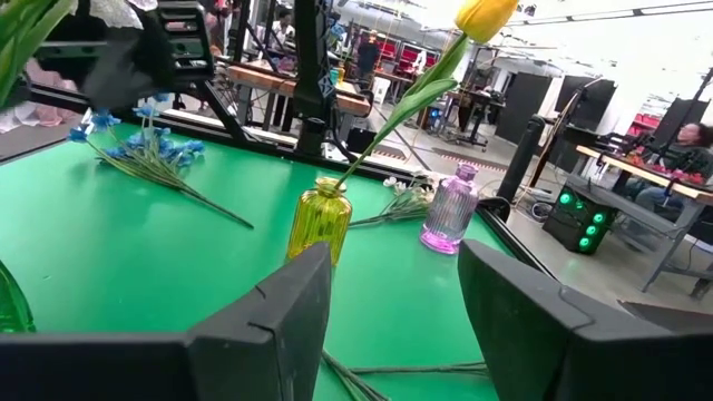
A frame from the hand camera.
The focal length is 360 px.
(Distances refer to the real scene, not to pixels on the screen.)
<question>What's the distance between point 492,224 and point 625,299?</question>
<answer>Straight-line distance, point 492,224 to point 625,299: 110.0 inches.</answer>
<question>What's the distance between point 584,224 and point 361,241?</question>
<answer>Straight-line distance, point 584,224 to point 361,241: 139.0 inches.</answer>
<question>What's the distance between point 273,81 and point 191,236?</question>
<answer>Straight-line distance, point 273,81 to point 191,236: 71.4 inches.</answer>
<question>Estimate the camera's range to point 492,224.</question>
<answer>The z-distance from the camera to point 492,224 is 27.3 inches.</answer>
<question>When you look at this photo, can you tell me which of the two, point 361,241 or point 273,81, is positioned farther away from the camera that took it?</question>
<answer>Of point 361,241 and point 273,81, the one farther from the camera is point 273,81.</answer>
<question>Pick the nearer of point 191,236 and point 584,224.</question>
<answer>Of point 584,224 and point 191,236, the one nearer the lens is point 191,236.</answer>
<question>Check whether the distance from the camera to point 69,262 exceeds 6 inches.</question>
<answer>yep</answer>
